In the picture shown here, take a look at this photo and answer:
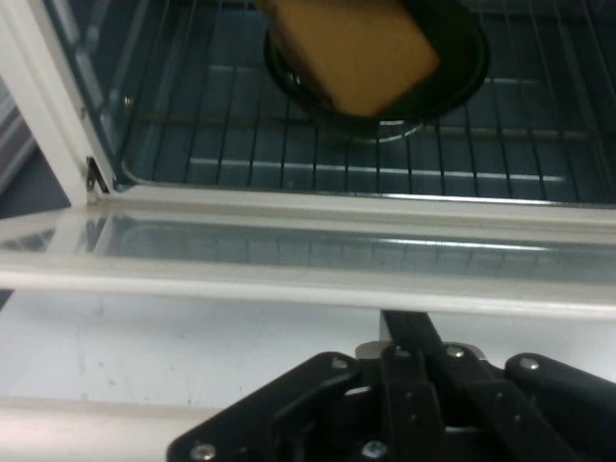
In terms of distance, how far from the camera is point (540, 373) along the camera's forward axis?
0.131 meters

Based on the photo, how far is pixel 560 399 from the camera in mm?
128

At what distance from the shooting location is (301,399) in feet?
0.388

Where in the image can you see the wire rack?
(386, 159)

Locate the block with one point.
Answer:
[355,47]

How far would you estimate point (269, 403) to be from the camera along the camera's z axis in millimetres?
116

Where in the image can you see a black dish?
[463,67]
